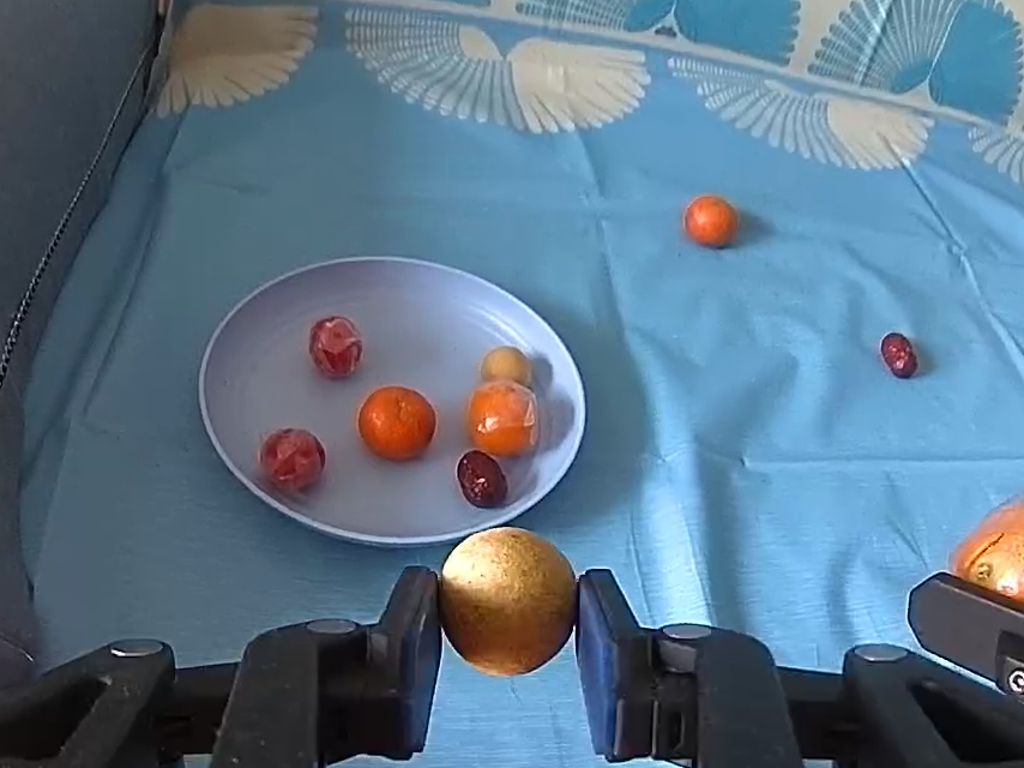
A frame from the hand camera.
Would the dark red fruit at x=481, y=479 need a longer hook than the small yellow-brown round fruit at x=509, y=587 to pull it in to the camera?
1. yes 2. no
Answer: 1
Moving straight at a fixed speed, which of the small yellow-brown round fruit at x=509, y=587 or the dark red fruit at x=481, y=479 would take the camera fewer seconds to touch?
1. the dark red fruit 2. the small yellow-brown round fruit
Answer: 2
